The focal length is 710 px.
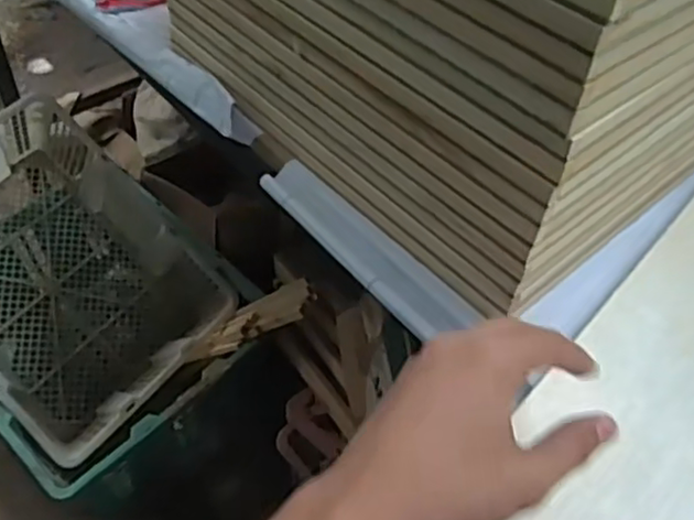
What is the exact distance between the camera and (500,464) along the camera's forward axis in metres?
0.292

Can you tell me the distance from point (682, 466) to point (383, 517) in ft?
0.676

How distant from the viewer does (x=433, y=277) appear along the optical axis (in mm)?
494

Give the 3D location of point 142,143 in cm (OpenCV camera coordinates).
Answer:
(-42.0, -24.1, 141.6)

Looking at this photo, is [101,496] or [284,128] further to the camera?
[101,496]

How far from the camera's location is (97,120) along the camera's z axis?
5.077 feet

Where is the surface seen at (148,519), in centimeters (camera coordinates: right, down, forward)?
(-30.3, 38.7, 110.4)

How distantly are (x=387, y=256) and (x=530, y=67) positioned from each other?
7.67 inches

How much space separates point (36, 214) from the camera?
123.0cm

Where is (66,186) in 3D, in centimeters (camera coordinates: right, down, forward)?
(-50.9, -13.5, 125.5)

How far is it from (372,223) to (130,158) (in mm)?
1071

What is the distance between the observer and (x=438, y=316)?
0.482 m

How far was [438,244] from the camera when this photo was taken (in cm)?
48.4

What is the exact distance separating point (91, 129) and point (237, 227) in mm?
598

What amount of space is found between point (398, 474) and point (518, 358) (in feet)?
0.240

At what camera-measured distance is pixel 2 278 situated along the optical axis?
119.0 cm

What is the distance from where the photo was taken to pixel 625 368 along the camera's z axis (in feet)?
1.439

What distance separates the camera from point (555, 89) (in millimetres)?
342

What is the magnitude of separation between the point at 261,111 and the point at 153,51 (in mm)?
148
